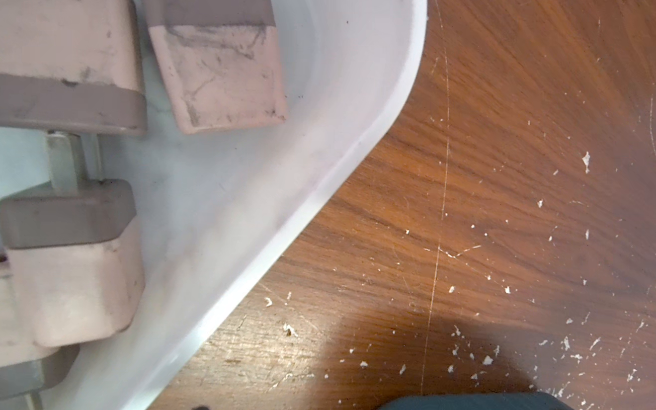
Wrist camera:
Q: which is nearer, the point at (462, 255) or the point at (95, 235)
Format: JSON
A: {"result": "point at (95, 235)"}
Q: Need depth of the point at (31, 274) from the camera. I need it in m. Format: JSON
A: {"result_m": 0.110}
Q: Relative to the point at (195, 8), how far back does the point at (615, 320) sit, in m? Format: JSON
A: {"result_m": 0.183}
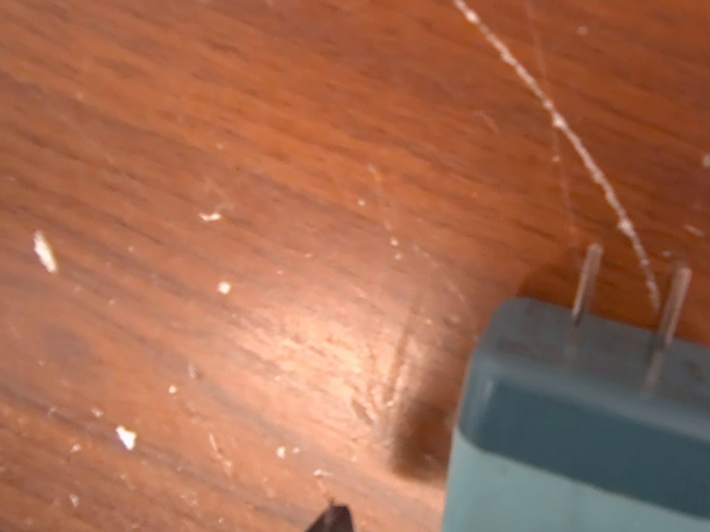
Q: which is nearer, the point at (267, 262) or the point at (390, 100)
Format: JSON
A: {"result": "point at (390, 100)"}
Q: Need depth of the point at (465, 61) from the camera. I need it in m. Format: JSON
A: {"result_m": 0.083}
